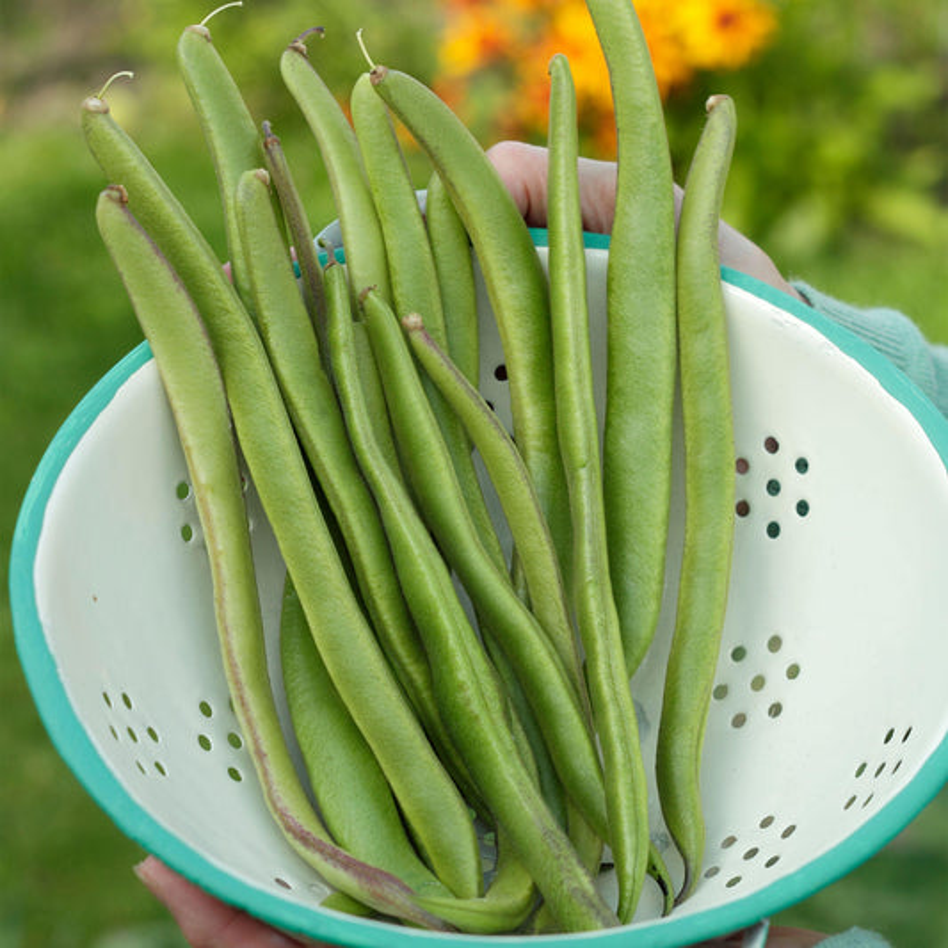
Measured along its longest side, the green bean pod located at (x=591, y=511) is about 21.5 cm.
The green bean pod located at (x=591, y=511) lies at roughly 45.5 cm from the camera.
